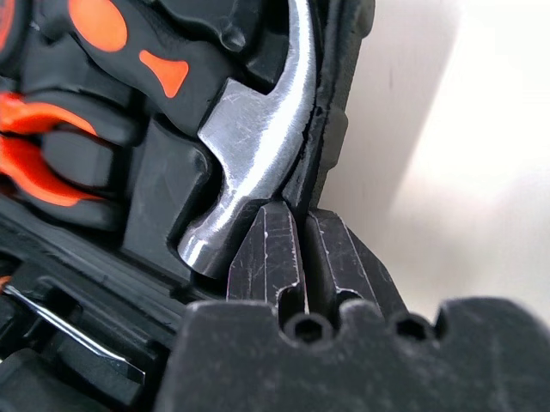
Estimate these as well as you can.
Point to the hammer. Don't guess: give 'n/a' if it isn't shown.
(248,138)
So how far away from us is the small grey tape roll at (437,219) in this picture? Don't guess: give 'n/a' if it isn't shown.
n/a
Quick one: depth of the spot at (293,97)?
9.6 centimeters
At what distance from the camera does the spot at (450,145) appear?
12.2 centimeters
